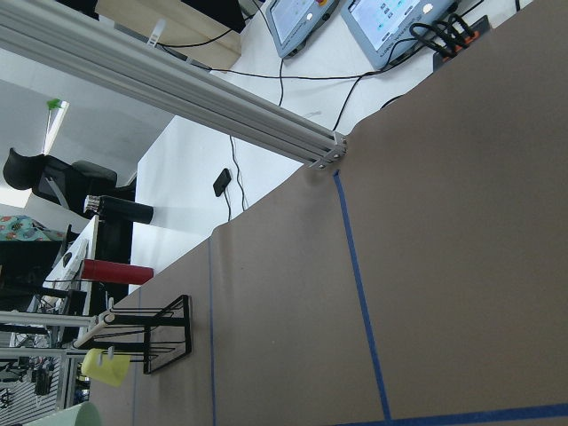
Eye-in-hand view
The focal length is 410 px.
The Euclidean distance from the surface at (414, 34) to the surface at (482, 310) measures 42.3 centimeters.
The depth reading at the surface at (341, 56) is 85.4 centimeters.
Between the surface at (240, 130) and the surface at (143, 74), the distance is 14.6 centimeters.
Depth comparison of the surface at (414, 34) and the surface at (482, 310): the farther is the surface at (414, 34).
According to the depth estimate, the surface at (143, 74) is 45.6 centimeters from the camera.
